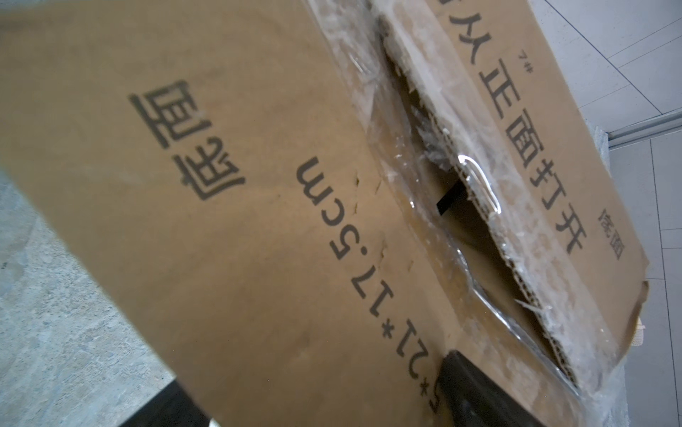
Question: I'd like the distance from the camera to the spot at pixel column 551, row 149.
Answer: Maybe 4.6 in.

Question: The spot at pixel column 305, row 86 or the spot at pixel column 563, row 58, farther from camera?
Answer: The spot at pixel column 563, row 58, I'd say.

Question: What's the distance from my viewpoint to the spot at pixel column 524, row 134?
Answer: Estimated at 4.3 in.

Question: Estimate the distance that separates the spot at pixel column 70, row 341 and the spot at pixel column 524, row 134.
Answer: I get 12.3 in.

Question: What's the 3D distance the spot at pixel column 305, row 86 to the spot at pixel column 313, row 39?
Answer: Best guess: 0.7 in.

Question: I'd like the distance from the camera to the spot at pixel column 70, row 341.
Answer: The spot at pixel column 70, row 341 sits about 6.8 in away.

